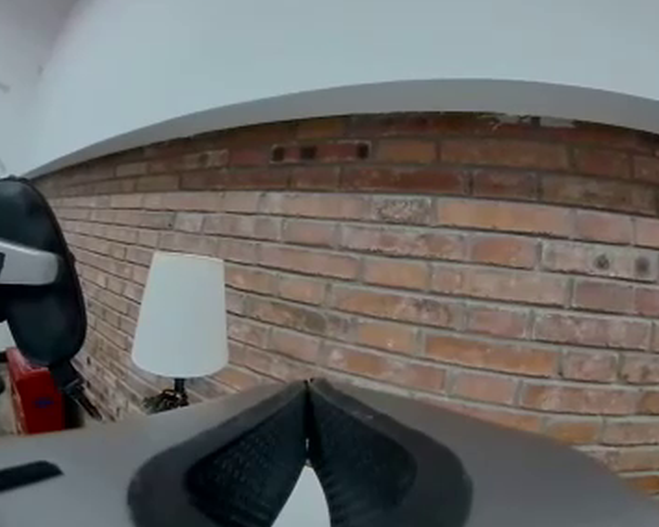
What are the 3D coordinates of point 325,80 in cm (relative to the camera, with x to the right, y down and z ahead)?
(-0.3, -30.0, 40.7)

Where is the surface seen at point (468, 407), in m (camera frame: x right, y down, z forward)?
(0.243, 0.253, 0.442)

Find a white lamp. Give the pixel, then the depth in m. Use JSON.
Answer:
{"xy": [180, 314], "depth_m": 0.371}

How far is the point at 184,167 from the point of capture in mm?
710

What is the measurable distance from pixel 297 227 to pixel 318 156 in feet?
0.510

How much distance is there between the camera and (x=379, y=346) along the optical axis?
503mm

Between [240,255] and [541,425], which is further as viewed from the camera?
[240,255]

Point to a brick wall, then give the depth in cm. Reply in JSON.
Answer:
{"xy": [555, 247], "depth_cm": 40.3}

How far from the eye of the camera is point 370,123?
52.2cm

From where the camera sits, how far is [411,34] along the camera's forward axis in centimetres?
35.7

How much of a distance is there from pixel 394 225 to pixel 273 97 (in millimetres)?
319

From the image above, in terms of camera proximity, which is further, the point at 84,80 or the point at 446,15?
the point at 84,80

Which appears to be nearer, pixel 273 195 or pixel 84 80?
pixel 273 195

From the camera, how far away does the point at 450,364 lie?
459 mm

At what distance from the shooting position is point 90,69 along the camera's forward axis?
80.7 centimetres

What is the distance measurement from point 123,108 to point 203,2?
0.388 metres

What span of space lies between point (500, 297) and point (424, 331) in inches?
5.54

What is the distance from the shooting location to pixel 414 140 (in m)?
0.491

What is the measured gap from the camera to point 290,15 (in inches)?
17.28
